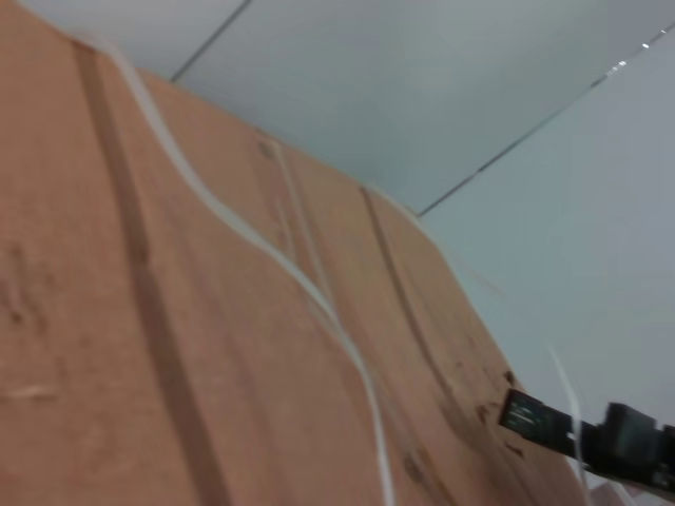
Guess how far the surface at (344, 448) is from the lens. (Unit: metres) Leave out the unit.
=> 0.229
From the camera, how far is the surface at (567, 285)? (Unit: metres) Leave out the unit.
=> 0.724
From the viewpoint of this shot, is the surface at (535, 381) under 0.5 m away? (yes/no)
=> no
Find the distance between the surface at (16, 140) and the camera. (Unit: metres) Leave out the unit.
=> 0.194
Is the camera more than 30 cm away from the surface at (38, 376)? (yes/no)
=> no
